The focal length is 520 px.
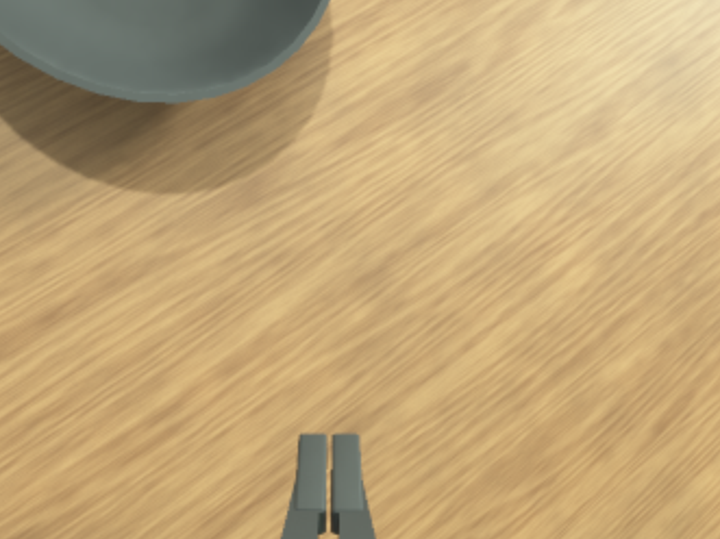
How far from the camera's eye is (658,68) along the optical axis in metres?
0.309

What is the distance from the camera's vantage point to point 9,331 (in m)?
0.186

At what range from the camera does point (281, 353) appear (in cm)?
22.1

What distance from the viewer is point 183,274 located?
21.1 cm

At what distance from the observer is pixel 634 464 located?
278mm

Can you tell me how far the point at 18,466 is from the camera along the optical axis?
0.181 metres

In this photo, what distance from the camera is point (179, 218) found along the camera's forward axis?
21.3 cm
